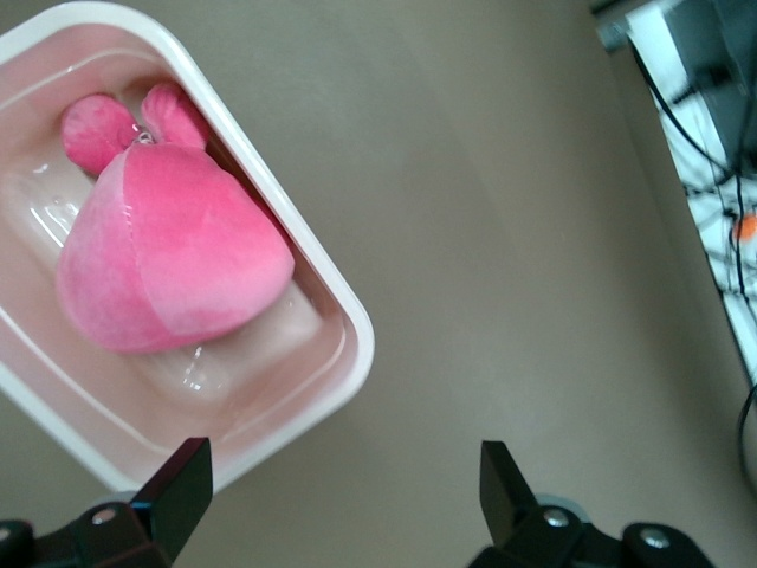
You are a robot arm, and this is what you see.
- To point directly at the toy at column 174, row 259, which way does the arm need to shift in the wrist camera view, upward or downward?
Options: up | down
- up
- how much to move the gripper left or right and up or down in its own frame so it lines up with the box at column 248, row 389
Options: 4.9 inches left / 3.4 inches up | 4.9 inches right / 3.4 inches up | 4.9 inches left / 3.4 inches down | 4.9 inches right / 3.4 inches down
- 4.9 inches left / 3.4 inches down
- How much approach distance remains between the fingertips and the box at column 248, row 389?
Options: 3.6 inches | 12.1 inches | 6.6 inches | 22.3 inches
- 12.1 inches
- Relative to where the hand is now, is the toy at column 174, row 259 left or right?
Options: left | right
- left
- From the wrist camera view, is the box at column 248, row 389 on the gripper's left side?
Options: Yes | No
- Yes
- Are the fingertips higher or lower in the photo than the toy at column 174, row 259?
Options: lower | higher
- lower
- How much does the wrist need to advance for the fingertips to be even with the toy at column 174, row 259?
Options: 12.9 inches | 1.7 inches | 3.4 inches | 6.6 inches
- 6.6 inches
